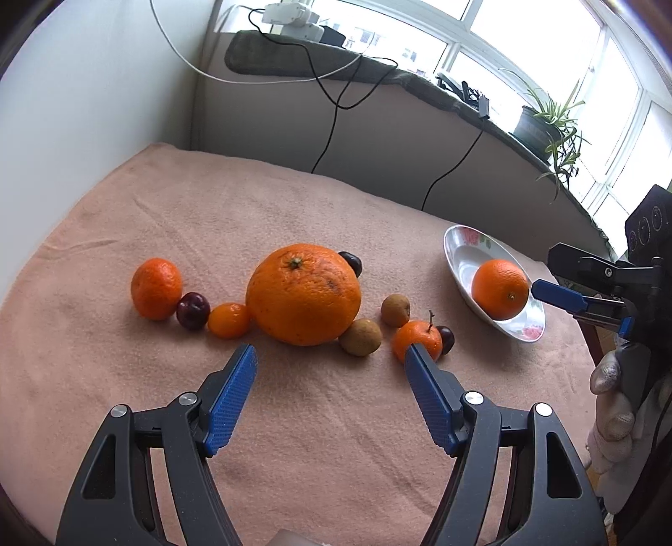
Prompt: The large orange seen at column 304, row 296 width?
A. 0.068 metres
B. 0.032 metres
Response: A. 0.068 metres

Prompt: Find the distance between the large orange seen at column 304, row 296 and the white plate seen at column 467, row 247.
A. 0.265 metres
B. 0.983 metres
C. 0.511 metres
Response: A. 0.265 metres

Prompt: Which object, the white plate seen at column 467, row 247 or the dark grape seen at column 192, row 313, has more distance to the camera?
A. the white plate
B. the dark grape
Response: A. the white plate

